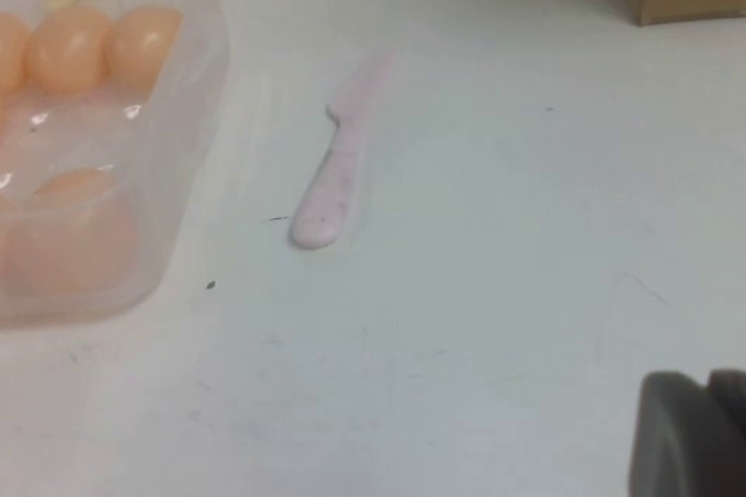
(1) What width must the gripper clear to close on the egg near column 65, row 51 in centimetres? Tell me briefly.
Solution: The egg near column 65, row 51: about 3.9 cm.
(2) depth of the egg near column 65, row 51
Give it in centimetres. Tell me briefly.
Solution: About 45.2 cm.
